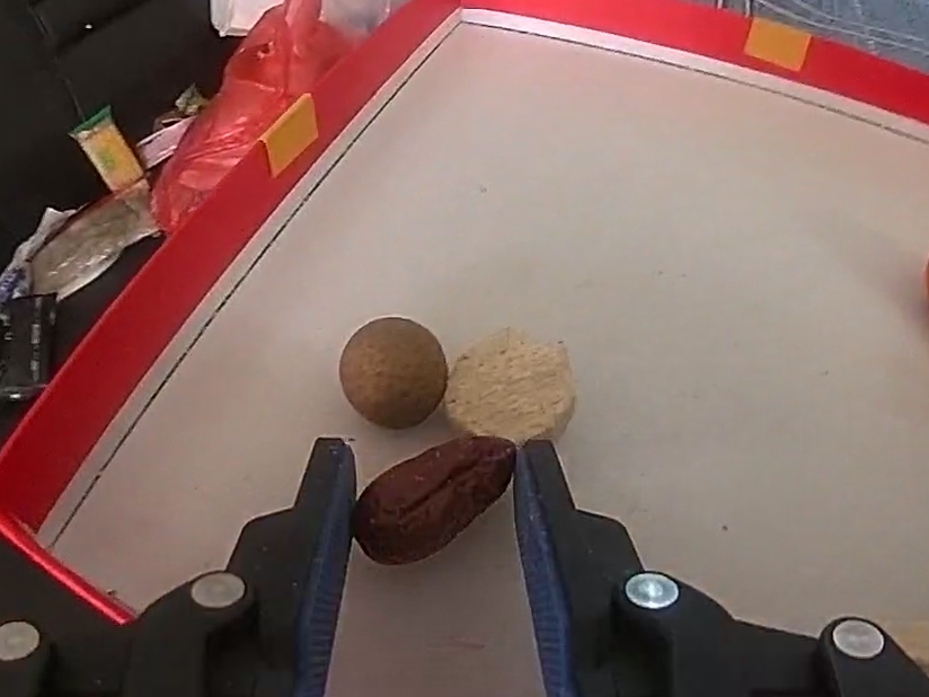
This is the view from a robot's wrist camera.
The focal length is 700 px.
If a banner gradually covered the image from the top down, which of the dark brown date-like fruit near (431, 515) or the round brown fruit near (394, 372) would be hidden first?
the round brown fruit
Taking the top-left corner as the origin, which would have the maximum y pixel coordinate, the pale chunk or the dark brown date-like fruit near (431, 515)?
the dark brown date-like fruit
